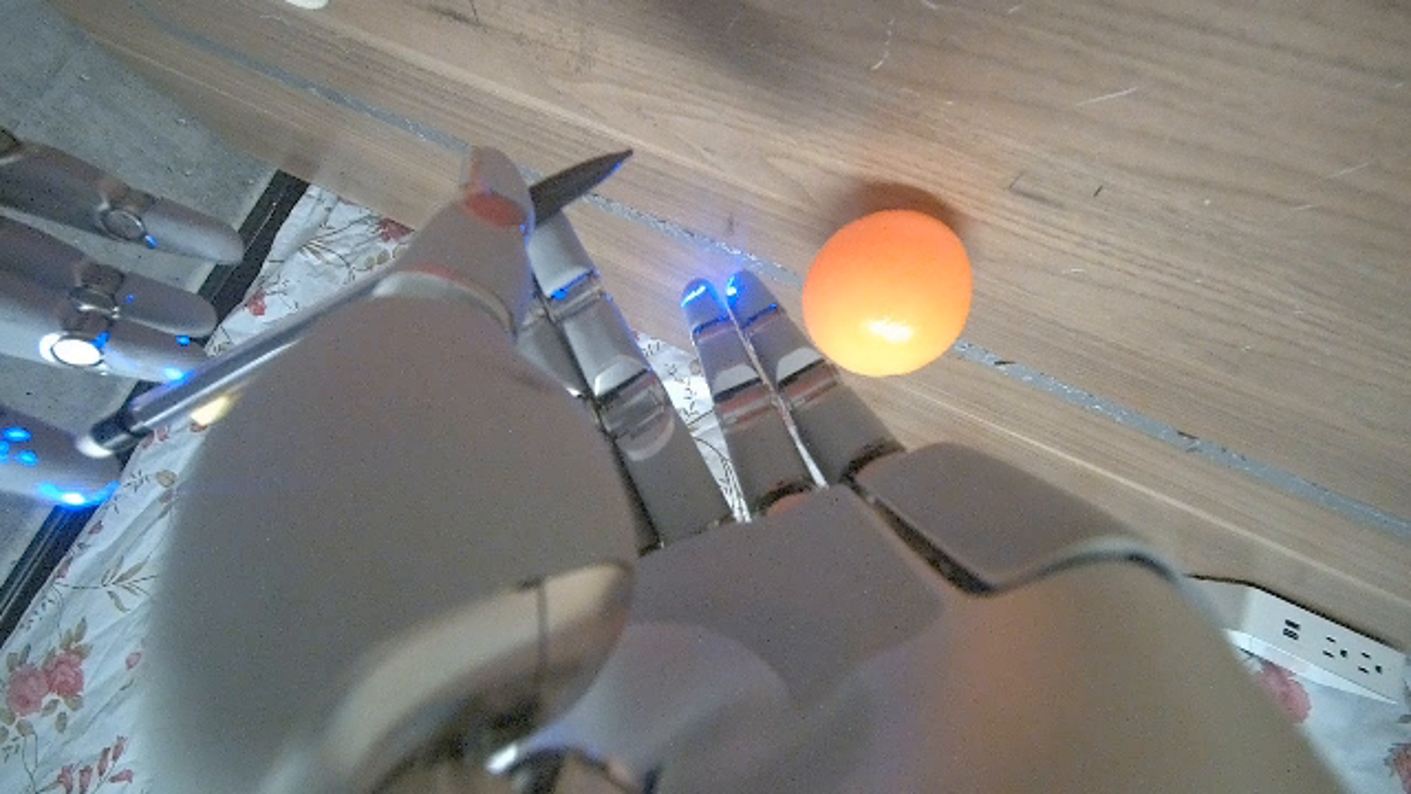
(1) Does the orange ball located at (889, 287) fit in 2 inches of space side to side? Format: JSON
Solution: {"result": false}
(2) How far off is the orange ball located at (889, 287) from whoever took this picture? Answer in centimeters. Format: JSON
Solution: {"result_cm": 21.5}
